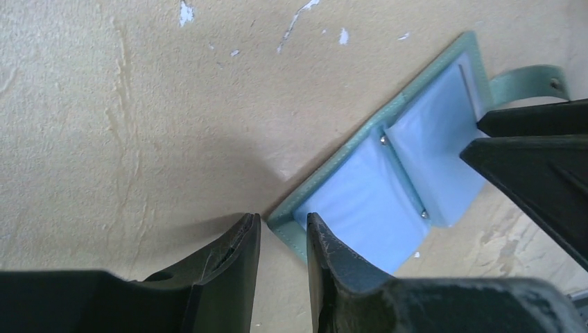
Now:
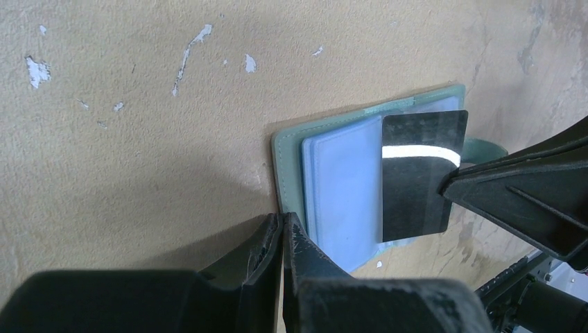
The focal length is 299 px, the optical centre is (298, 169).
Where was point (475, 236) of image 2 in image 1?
[517, 256]
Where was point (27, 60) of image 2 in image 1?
[181, 2]
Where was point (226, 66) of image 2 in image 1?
[324, 35]
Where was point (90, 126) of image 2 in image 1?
[211, 65]
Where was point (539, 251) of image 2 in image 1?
[586, 294]
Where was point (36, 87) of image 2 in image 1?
[182, 25]
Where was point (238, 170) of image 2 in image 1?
[314, 130]
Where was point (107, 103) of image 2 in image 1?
[227, 48]
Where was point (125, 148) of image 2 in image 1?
[231, 89]
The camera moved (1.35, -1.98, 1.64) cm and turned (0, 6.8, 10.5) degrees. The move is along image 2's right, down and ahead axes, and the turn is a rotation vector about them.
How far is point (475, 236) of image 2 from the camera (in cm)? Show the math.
In image 1: (517, 256)
Lens distortion: small
Corrected for the turn = (517, 256) rotated by (0, -6.8, -10.5) degrees = (478, 214)
Shift in y = 214 - 236 = -22 px
Pixels from centre = 214 - 169 = 45 px
Depth = (focal length * move down - pixels from centre * move ahead) / shift = (299 * (-1.98) - 45 * 1.64) / (-22) = (-592.02 - 73.8) / (-22) = -665.82 / (-22) = 30.3 cm
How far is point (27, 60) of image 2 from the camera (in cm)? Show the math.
In image 1: (181, 2)
Lens distortion: small
Corrected for the turn = (181, 2) rotated by (0, -6.8, -10.5) degrees = (107, 21)
Shift in x = 107 - 27 = 80 px
Pixels from centre = 107 - 298 = -191 px
Depth = (focal length * move right - pixels from centre * move ahead) / shift = (299 * 1.35 - (-191) * 1.64) / 80 = (403.65 - (-313.24)) / 80 = 716.89 / 80 = 9.0 cm
